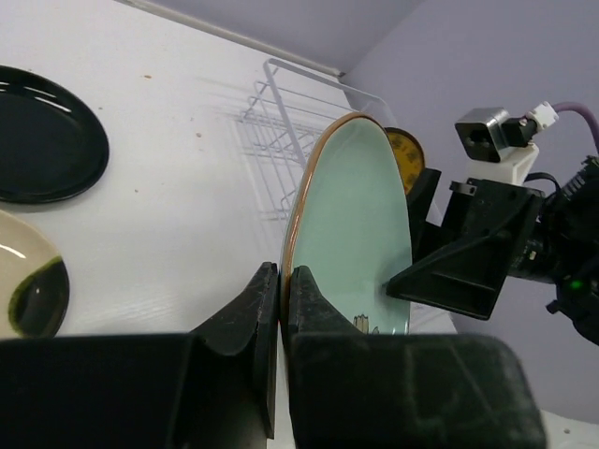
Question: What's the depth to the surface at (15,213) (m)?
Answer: 0.317

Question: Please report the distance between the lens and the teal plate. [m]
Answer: 0.215

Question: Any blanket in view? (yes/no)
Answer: No.

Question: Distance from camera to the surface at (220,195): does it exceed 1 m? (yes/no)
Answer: No.

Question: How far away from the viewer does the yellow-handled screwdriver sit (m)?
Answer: Not in view.

